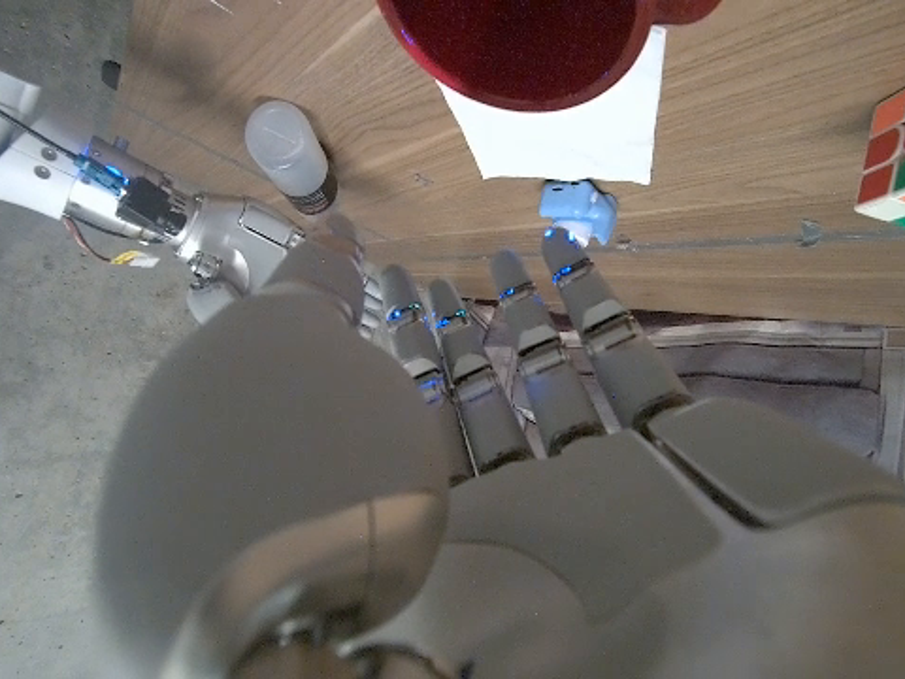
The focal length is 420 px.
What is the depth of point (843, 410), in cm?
52.8
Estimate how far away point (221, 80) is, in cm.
36.5
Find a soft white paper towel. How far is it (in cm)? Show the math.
Location: (591, 140)
Opposite edges: (472, 152), (657, 104)
Span in the image = √((657 - 472)² + (152 - 104)²) = 191 px
True span ≈ 15.6 cm
Distance = focal length · true span / span in the image = 420 · 15.6 / 191 = 34.3 cm
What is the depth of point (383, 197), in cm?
55.4
